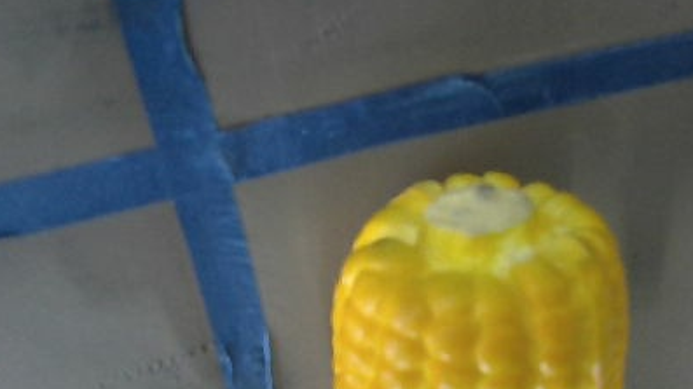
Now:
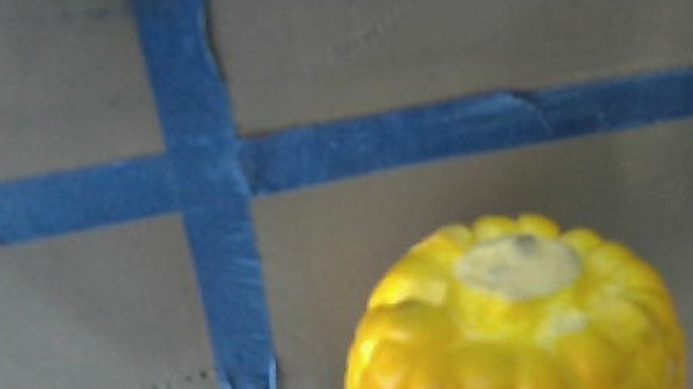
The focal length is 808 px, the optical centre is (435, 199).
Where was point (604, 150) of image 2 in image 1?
[554, 124]
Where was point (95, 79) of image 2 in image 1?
[89, 84]
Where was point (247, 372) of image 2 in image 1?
[243, 345]
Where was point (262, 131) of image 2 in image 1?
[241, 123]
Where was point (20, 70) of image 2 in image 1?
[24, 80]
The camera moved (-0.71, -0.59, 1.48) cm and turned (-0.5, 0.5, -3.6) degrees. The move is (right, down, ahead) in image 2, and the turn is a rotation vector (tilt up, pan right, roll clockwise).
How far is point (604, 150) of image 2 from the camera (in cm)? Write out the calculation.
In image 1: (554, 124)
Lens distortion: small
Without the rotation = (554, 124) rotated by (0.5, -0.5, 3.6) degrees = (552, 124)
Parallax in x = 552 − 604 = -52 px
Pixels from centre = 552 − 435 = 117 px
Depth = (focal length × move right − pixels from centre × move ahead) ÷ parallax = (808 × (-0.71) − 117 × 1.48) ÷ (-52) = (-573.68 − 173.16) ÷ (-52) = -746.84 ÷ (-52) = 14.4 cm
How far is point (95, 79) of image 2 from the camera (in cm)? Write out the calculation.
In image 1: (89, 84)
Lens distortion: small
Without the rotation = (89, 84) rotated by (0.5, -0.5, 3.6) degrees = (88, 55)
Parallax in y = 55 − 79 = -24 px
Pixels from centre = 55 − 199 = -144 px
Depth = (focal length × move down − pixels from centre × move ahead) ÷ parallax = (808 × (-0.59) − (-144) × 1.48) ÷ (-24) = (-476.72 − (-213.12)) ÷ (-24) = -263.6 ÷ (-24) = 11.0 cm
